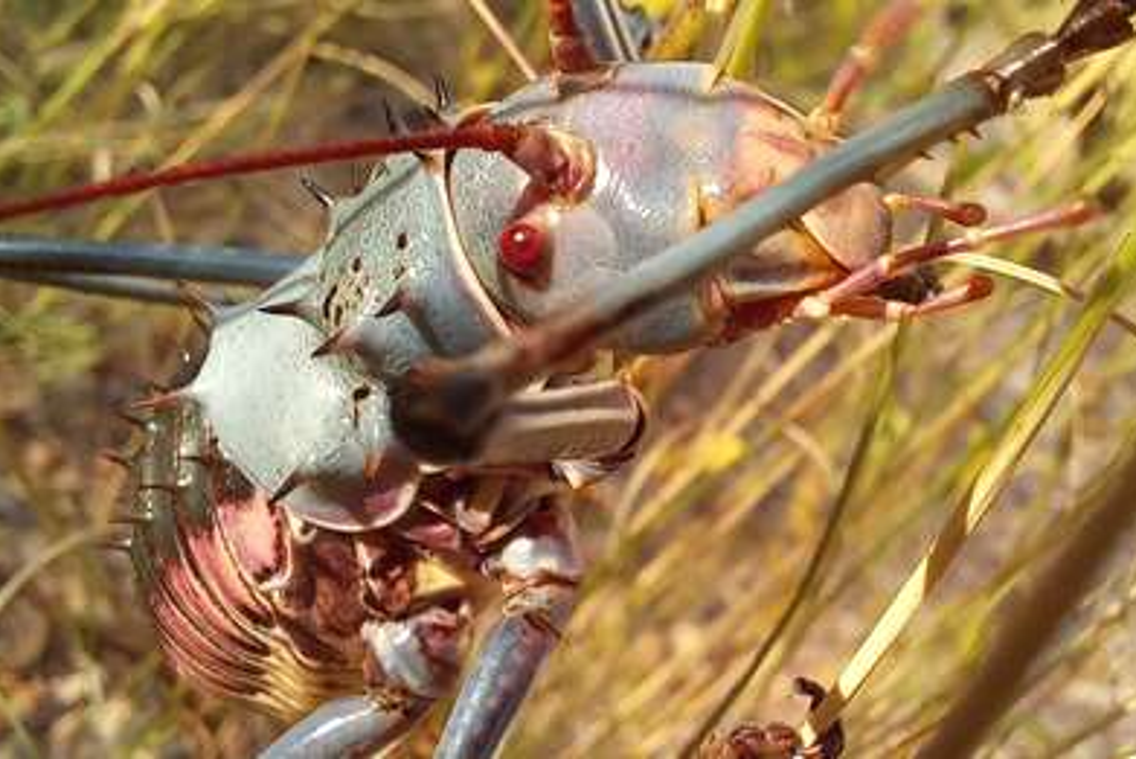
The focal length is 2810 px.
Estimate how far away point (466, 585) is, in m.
0.101
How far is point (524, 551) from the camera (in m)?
0.099
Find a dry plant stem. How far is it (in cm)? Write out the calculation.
Pixel: (812, 562)
Opposite edges: (692, 754), (896, 335)
Size in the image = sqrt((896 - 692)^2 + (754 - 335)^2) = 466 px
True size: about 1.5 cm
Distance = focal length * true size / size in the image = 2810 * 1.5 / 466 = 9.0 cm
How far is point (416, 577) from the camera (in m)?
0.101
